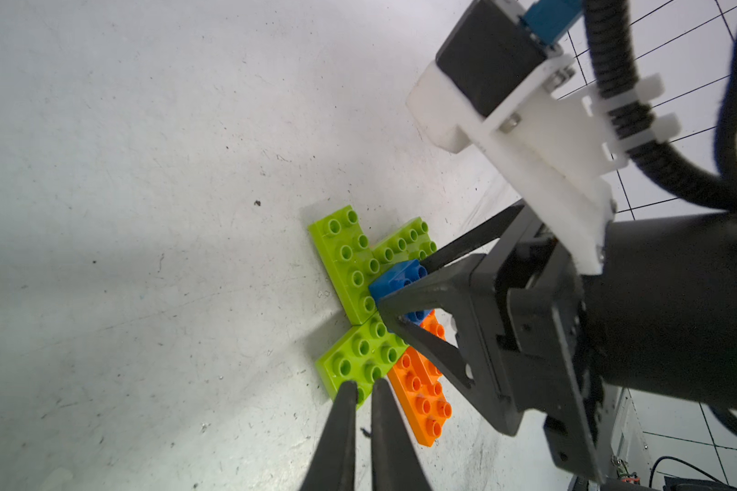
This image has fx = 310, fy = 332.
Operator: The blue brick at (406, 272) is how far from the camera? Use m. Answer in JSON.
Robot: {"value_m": 0.186}
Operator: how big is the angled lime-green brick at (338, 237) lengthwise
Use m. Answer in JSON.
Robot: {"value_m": 0.060}
